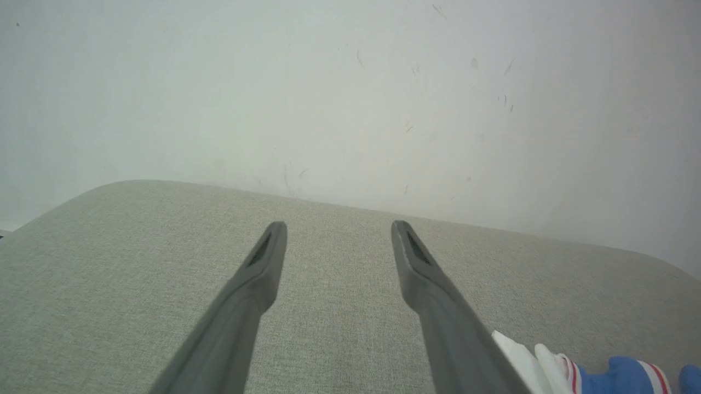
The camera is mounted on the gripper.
Compute the depth of the surface at 470,258 in camera coordinates. (in m)
Answer:
It's roughly 0.362 m from the lens.
What's the range from the camera to the white wall near 350,82, in m?
Answer:
Estimated at 0.502 m.
What is the distance between the camera and the surface at 448,330, in m?
Answer:
0.063 m, roughly.
